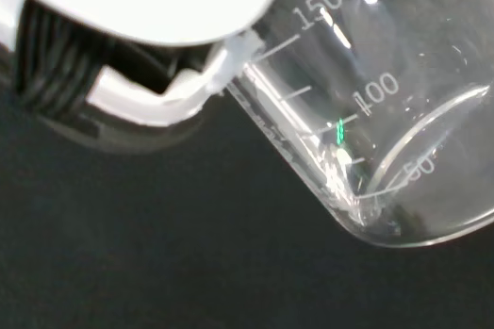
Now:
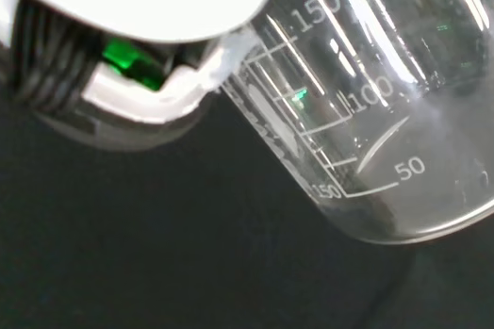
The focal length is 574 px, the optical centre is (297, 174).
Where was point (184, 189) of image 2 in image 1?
[256, 232]
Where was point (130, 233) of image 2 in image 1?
[206, 283]
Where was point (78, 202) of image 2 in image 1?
[151, 254]
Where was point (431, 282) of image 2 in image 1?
out of view
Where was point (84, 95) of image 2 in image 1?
[88, 99]
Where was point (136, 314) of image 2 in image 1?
out of view
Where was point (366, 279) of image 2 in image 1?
[477, 319]
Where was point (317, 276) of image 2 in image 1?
[417, 319]
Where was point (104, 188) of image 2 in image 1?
[174, 237]
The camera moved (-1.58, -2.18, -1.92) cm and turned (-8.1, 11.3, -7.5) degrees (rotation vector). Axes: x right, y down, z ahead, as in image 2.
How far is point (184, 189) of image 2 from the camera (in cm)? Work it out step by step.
Same point in image 1: (256, 232)
Lens distortion: small
Corrected for the turn = (256, 232) rotated by (8.1, -11.3, 7.5) degrees = (137, 138)
Parallax in y = 138 - 189 = -51 px
Pixels from centre = 138 - 174 = -36 px
Depth = (focal length × move down - pixels from centre × move ahead) / parallax = (574 × (-2.18) - (-36) × (-1.92)) / (-51) = (-1251.32 - 69.12) / (-51) = -1320.44 / (-51) = 25.9 cm
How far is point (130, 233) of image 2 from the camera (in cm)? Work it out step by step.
Same point in image 1: (206, 283)
Lens distortion: small
Corrected for the turn = (206, 283) rotated by (8.1, -11.3, 7.5) degrees = (78, 183)
Parallax in x = 78 - 130 = -52 px
Pixels from centre = 78 - 297 = -219 px
Depth = (focal length × move right - pixels from centre × move ahead) / parallax = (574 × (-1.58) - (-219) × (-1.92)) / (-52) = (-906.92 - 420.48) / (-52) = -1327.4 / (-52) = 25.5 cm
